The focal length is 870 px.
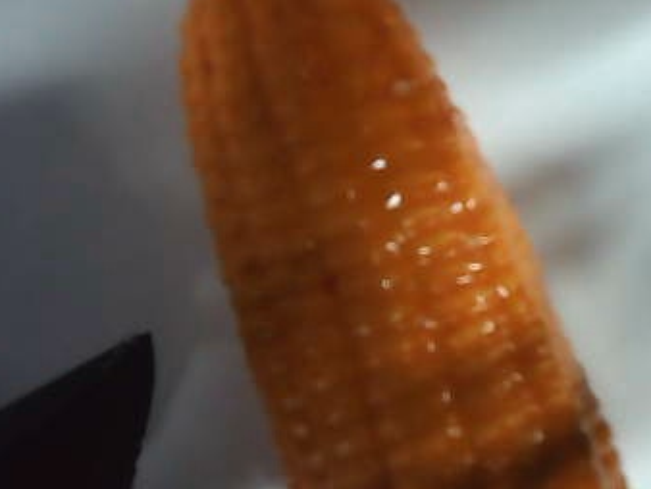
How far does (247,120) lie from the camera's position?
0.419ft

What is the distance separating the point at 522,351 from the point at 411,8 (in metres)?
0.070

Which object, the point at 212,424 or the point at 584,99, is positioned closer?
the point at 212,424

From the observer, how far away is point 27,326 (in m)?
0.164

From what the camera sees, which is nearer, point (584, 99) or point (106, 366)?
point (106, 366)

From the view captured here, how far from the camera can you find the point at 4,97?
16.0 centimetres

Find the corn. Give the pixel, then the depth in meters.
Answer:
[401,359], 0.122 meters

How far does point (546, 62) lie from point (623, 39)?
1.6cm

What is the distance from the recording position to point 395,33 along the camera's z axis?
0.130 meters

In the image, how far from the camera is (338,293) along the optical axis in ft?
0.409

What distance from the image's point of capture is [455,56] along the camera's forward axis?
0.530 ft

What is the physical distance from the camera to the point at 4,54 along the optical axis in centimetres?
15.9

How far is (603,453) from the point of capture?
5.30 inches

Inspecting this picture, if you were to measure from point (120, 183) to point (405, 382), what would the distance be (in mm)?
68

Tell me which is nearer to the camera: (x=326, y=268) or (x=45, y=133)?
(x=326, y=268)

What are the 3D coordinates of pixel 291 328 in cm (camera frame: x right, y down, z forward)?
(-0.5, 1.2, 12.9)

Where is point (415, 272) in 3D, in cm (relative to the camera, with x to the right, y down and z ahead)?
(1.3, 0.4, 12.3)
